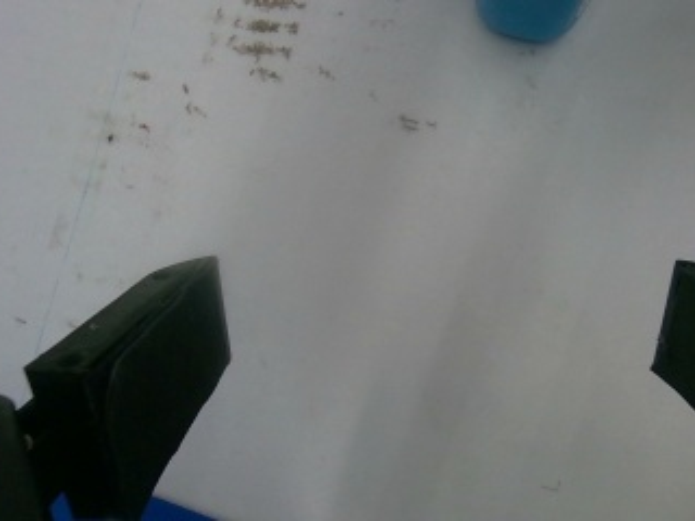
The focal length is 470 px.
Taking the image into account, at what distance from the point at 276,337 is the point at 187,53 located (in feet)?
0.45

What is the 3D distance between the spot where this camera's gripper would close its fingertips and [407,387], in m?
0.10

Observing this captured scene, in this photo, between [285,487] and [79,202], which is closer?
[285,487]

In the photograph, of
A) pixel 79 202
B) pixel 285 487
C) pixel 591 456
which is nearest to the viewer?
pixel 591 456

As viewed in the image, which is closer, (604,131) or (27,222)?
(604,131)

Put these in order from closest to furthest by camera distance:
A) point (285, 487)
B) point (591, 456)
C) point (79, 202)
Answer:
1. point (591, 456)
2. point (285, 487)
3. point (79, 202)

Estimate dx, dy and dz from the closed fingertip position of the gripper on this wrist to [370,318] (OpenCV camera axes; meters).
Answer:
(-0.011, 0.017, 0.092)

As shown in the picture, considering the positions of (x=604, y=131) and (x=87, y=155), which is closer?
(x=604, y=131)

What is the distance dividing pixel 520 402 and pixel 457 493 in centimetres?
4.7

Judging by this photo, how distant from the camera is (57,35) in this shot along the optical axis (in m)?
0.23

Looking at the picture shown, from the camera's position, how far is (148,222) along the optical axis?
223 millimetres

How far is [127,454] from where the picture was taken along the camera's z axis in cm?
6.7

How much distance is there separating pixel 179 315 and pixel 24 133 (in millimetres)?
211

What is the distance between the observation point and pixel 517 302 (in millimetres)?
193

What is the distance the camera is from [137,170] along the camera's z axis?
22.5 centimetres

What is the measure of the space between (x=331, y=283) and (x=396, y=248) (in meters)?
0.03

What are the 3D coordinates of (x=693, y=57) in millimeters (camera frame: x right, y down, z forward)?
(145, -86, 183)

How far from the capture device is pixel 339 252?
0.21 m

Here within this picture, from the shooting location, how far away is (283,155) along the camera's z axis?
0.699 feet

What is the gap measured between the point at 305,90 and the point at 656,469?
220mm

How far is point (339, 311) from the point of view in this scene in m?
0.21

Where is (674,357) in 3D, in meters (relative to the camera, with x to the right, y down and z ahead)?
(0.061, 0.018, 0.082)

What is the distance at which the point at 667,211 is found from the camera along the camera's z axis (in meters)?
0.18

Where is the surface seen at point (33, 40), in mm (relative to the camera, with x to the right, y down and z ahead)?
(-147, -104, 237)

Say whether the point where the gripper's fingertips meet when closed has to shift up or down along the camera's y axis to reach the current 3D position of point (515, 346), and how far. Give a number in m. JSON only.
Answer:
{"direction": "down", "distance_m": 0.029}

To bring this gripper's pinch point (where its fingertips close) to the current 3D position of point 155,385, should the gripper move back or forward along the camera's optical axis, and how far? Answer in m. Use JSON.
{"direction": "back", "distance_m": 0.039}

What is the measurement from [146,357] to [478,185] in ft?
0.52
